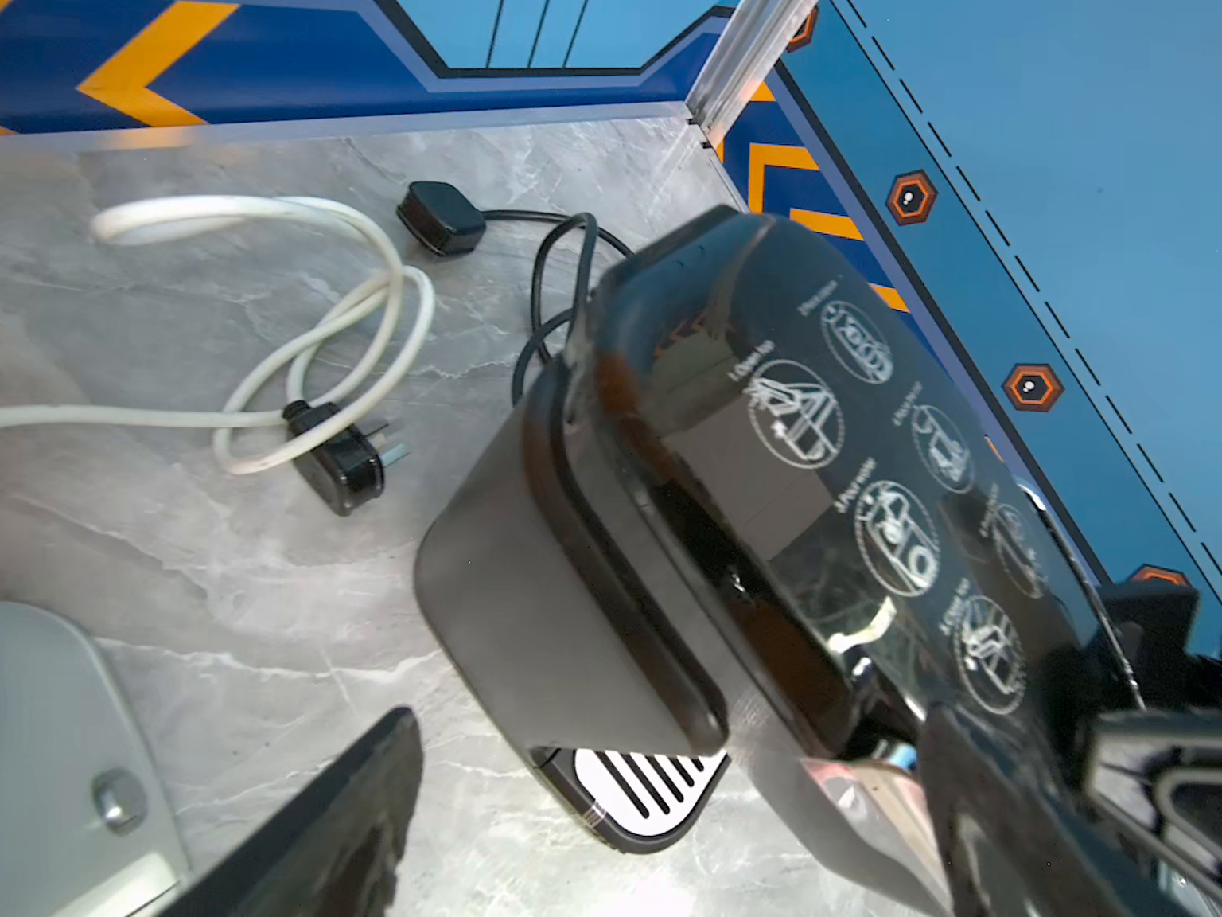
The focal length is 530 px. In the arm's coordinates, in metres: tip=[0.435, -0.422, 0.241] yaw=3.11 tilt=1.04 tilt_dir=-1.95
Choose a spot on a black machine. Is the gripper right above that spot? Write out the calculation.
Black machine: pixel (741, 553)
Spot straight below the gripper: (451, 730)
Offset right in the image: about 0.008 m
Offset up in the image: about 0.029 m
Image right, in the arm's axes = (cos(yaw), sin(yaw)) = (cos(3.11), sin(3.11)) = (-1.000, 0.032)
Image up, in the arm's axes = (-sin(yaw), cos(yaw)) = (-0.032, -1.000)
Move = offset right * image right + offset up * image up = 0.008 * (-1.000, 0.032) + 0.029 * (-0.032, -1.000) = (-0.009, -0.029) m
Goal = tip + move = (0.435, -0.422) + (-0.009, -0.029) = (0.426, -0.451) m
Distance to move = sqrt((-0.009)^2 + (-0.029)^2) = 0.030 m
Lined up (within 0.02 m)? 0.030 >= 0.02, so no
